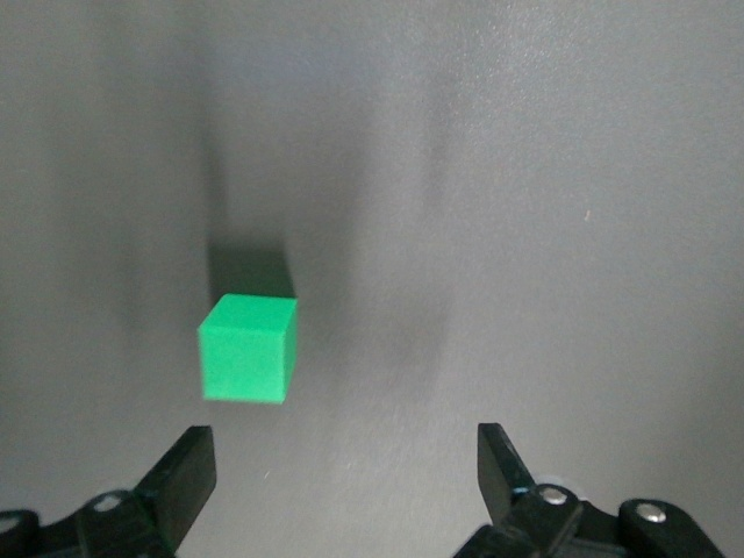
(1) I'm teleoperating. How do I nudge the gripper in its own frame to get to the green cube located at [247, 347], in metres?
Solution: Using the gripper's own axes, the move from the fingertips to the green cube located at [247, 347] is 0.042 metres left, 0.035 metres up and 0.023 metres forward.
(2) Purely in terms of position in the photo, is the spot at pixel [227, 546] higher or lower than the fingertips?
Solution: In the photo, the spot at pixel [227, 546] appears lower than the fingertips.
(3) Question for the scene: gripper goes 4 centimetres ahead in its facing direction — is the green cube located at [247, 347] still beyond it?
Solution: No.
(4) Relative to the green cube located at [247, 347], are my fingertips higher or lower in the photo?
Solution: The fingertips are lower in the photo.
